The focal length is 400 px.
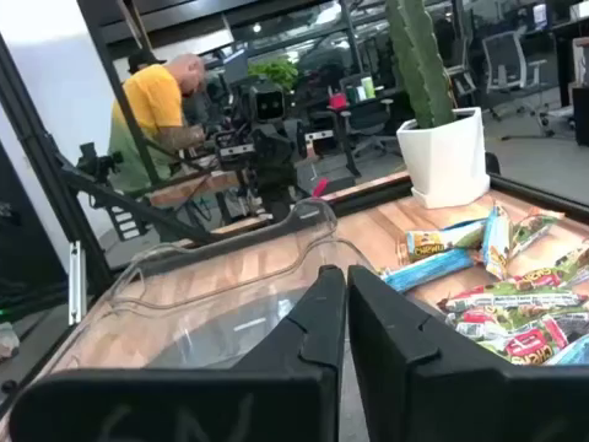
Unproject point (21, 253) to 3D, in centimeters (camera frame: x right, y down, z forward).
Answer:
(-199.2, 23.8, 300.8)

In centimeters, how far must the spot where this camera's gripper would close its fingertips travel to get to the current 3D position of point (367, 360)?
2.7

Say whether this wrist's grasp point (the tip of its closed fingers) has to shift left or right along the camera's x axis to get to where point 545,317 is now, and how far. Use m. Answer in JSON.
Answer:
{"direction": "right", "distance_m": 0.187}

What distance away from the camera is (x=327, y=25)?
15.168 feet

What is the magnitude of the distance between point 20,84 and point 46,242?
9.645 ft

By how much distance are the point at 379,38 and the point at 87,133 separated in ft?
12.09

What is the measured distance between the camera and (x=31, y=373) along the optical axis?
1.784ft

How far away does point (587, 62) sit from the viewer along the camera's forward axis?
127.34 inches

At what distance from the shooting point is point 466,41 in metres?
4.74

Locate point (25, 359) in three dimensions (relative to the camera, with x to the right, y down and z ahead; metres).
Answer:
(-1.625, 0.836, 2.490)

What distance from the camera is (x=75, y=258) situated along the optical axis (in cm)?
72.6

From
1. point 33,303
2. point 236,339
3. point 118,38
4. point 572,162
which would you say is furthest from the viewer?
point 118,38

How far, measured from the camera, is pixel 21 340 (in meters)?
2.78

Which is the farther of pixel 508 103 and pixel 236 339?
pixel 508 103

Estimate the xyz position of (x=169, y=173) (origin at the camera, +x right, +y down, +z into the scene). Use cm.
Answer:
(-61.0, -23.3, 200.4)

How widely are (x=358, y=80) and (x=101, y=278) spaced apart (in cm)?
384.1

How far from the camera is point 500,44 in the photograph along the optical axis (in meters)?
4.54

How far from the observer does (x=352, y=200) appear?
31.43 inches

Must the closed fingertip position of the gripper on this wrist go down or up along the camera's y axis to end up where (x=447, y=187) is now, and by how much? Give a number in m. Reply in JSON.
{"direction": "up", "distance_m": 0.073}

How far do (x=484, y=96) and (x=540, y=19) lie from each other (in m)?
1.11

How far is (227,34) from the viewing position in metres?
4.67

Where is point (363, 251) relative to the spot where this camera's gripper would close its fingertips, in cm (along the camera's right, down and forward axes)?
(8.8, 2.7, 48.6)

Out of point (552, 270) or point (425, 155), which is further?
point (425, 155)

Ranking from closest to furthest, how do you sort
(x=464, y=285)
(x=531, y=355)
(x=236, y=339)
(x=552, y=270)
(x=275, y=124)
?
(x=531, y=355)
(x=552, y=270)
(x=464, y=285)
(x=236, y=339)
(x=275, y=124)

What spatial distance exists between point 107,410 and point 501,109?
5928mm

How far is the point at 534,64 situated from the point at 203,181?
4430 mm

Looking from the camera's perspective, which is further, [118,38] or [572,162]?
[118,38]
